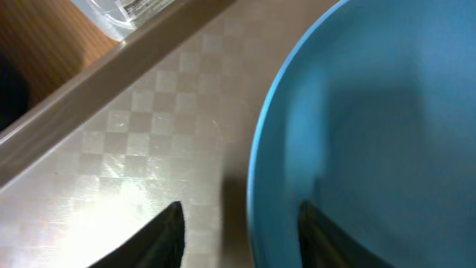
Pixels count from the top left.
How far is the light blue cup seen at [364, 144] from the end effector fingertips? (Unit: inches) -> That's about 3.4 in.
